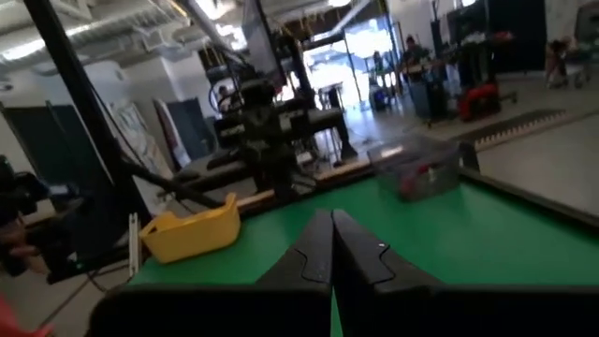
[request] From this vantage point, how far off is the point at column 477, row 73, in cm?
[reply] 414.7 cm
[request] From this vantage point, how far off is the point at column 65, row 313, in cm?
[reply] 238.9 cm
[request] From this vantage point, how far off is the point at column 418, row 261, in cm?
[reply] 42.3 cm
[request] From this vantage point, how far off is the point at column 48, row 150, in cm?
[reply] 286.1 cm
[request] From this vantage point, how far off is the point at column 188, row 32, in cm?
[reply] 486.6 cm
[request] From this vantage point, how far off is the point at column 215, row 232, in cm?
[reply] 63.1 cm
